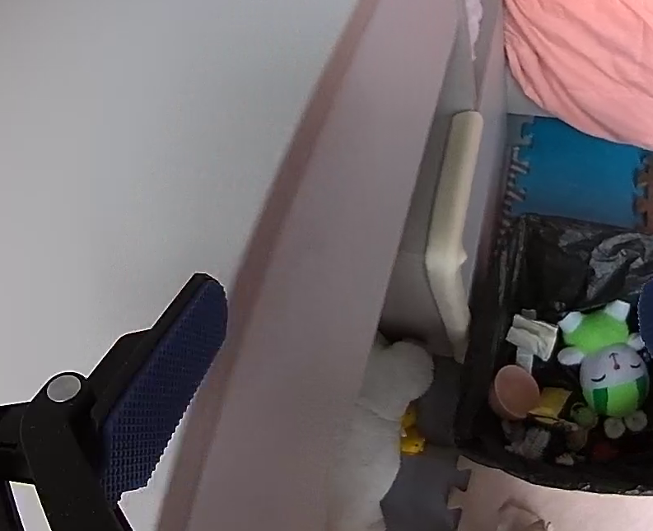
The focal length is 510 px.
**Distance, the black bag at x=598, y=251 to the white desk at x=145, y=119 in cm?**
Roughly 62.4 centimetres.

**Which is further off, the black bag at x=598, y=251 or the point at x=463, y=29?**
The black bag at x=598, y=251.

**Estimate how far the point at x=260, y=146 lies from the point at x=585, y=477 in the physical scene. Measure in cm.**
Roughly 56.4 centimetres.

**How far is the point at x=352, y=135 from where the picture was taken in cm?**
Roughly 23.0 centimetres.

